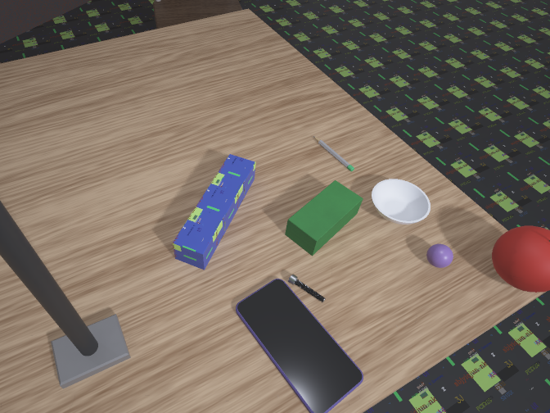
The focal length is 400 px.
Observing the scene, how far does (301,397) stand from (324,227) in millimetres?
211

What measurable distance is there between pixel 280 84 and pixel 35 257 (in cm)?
62.3

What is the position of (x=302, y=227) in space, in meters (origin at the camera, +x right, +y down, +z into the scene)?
(0.036, 0.028, 0.533)

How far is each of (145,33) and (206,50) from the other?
0.532ft

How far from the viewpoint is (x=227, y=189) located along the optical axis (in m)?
0.560

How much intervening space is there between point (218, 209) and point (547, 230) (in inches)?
16.22

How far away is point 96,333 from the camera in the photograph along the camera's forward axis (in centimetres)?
43.5

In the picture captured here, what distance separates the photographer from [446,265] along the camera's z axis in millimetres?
541

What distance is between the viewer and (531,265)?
497 mm

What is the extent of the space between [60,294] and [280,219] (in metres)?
0.327

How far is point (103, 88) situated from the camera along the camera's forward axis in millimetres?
751

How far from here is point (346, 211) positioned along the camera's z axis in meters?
0.557

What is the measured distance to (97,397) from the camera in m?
0.408

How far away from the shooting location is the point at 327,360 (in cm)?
45.3

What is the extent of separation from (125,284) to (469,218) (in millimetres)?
504

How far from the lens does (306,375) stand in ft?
1.441

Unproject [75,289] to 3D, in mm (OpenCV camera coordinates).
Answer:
(-253, 105, 482)

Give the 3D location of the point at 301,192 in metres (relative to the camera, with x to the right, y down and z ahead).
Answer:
(0.041, -0.022, 0.623)
